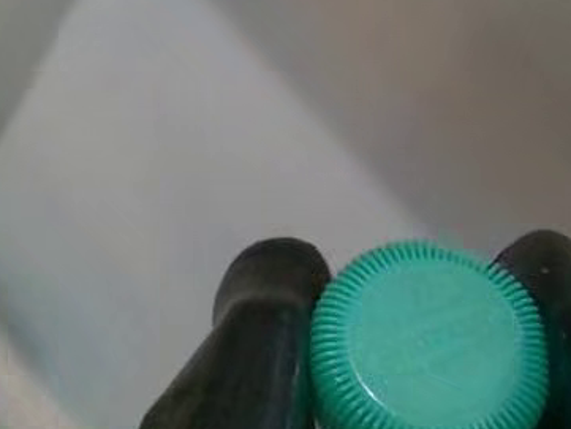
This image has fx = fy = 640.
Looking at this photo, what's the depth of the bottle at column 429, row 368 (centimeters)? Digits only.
7.2
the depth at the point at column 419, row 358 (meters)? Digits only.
0.073
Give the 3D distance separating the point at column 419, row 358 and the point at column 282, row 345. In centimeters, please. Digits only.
1.6
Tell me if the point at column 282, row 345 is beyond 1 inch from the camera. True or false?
True.
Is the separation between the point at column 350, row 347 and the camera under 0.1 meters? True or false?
True.
